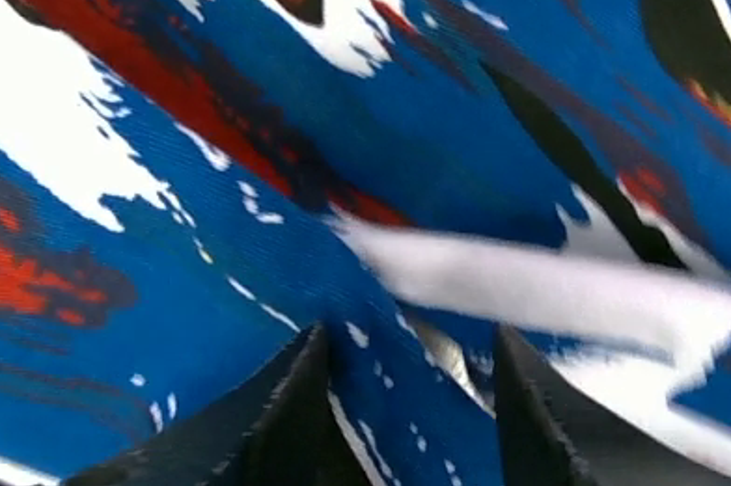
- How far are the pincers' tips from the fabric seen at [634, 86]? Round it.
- ~7 centimetres
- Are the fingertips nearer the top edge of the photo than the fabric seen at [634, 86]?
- no
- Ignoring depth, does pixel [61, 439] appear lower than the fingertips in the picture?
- yes
